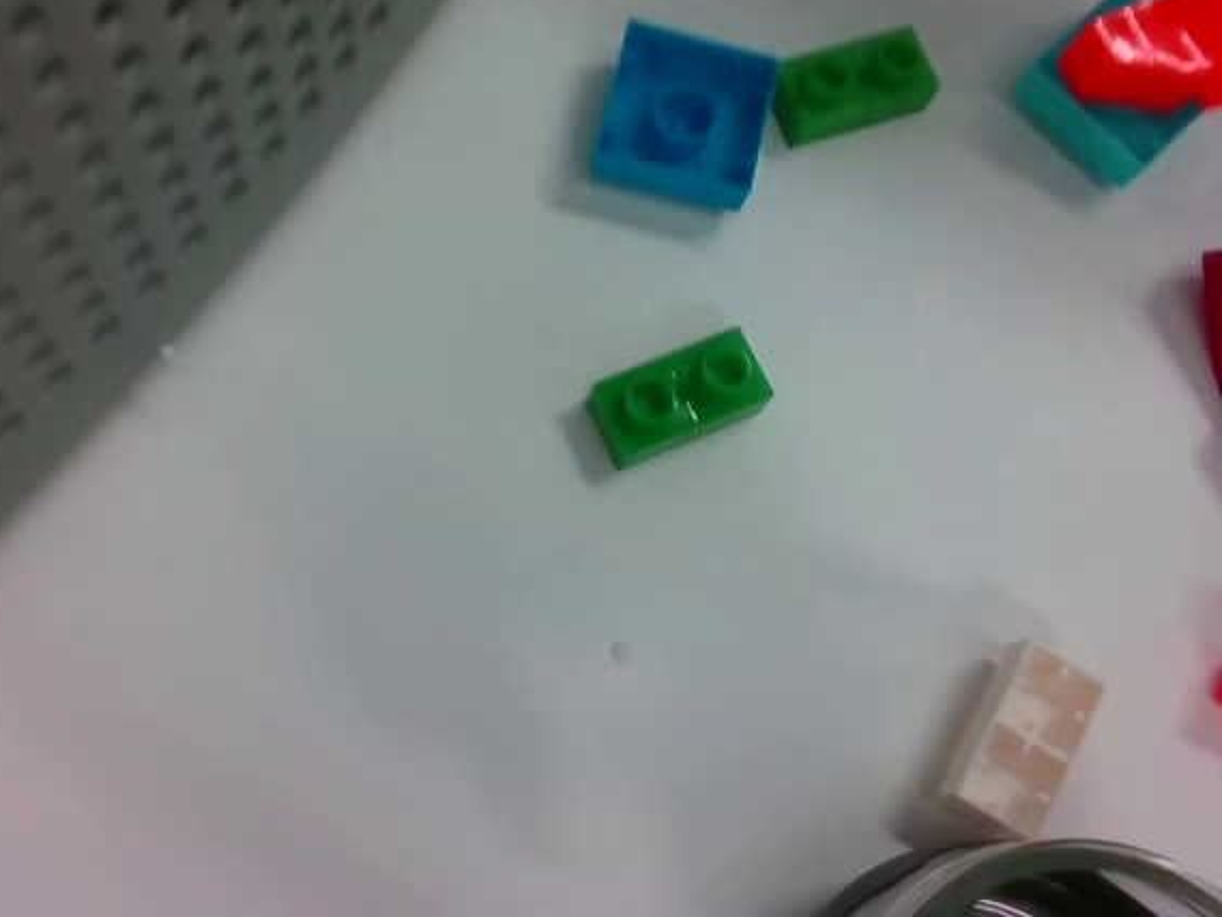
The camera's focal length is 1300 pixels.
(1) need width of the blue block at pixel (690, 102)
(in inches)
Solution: About 1.2 in
